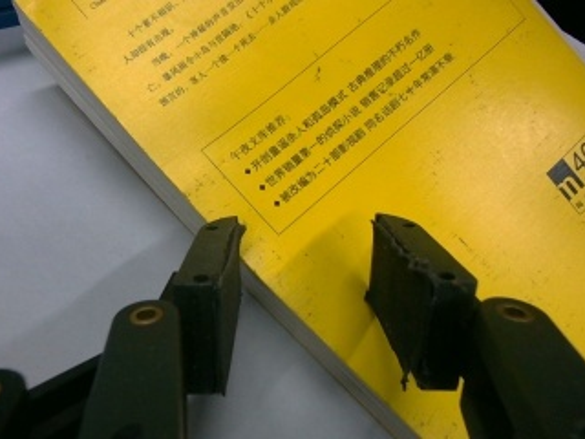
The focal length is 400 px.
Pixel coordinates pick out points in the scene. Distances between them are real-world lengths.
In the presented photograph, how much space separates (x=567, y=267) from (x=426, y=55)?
84 millimetres

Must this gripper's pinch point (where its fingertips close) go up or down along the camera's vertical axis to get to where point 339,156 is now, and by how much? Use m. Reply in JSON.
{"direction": "up", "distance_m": 0.025}

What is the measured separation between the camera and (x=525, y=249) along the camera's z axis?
127 millimetres

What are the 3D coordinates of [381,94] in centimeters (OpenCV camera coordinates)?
(2.7, -3.9, 12.5)

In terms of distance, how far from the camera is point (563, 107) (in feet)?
0.505

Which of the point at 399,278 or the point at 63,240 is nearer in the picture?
the point at 399,278

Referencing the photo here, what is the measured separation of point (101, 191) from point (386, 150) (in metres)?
0.090

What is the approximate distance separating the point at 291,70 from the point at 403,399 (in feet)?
0.301

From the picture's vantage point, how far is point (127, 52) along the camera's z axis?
99mm

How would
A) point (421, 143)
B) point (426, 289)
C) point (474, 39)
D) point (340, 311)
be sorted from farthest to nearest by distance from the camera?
point (474, 39)
point (421, 143)
point (340, 311)
point (426, 289)

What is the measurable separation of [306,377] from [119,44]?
10.2 cm

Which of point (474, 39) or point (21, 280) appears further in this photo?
point (474, 39)

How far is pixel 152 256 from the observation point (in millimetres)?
118

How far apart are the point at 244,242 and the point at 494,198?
8.4 centimetres

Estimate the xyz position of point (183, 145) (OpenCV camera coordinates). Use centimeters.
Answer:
(-2.7, -1.9, 9.8)

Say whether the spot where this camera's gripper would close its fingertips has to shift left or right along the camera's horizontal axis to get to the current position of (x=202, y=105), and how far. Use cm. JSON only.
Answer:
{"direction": "left", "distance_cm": 2.8}

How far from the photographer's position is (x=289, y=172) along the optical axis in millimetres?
105

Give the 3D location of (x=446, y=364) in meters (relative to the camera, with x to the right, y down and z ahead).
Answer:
(0.028, 0.026, 0.073)

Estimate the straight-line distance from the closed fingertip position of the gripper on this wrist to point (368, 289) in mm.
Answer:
22

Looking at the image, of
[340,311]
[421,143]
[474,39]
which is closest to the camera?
[340,311]

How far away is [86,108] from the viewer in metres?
0.120

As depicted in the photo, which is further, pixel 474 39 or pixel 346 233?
pixel 474 39

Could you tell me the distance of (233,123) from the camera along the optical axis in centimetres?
10.3

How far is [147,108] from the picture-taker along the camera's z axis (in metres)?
0.098

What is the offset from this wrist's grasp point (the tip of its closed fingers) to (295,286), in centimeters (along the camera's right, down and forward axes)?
(-0.4, 0.9, -1.7)

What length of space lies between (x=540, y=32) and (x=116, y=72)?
0.158 meters

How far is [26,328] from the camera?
0.317 feet
